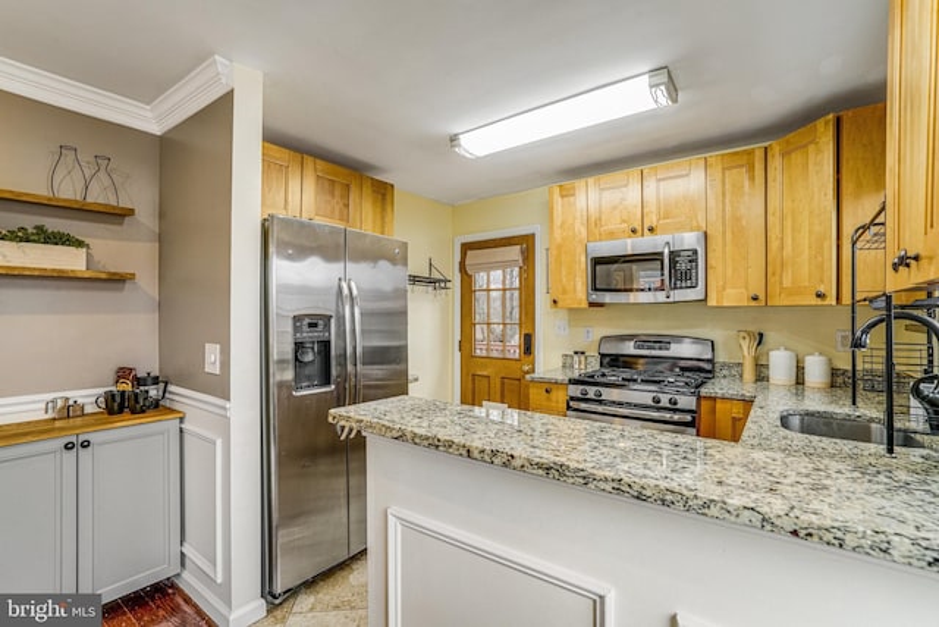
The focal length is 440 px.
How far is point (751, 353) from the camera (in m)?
2.831
